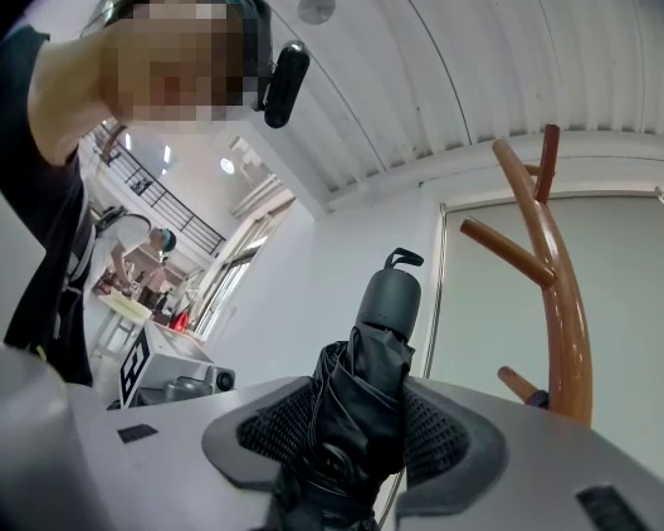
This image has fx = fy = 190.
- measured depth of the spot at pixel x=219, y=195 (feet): 19
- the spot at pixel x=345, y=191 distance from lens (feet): 6
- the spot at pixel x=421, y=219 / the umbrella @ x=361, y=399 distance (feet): 4
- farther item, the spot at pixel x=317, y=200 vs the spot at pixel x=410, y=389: spot at pixel x=317, y=200
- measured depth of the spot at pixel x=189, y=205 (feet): 17
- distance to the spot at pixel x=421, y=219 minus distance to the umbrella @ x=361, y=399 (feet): 3
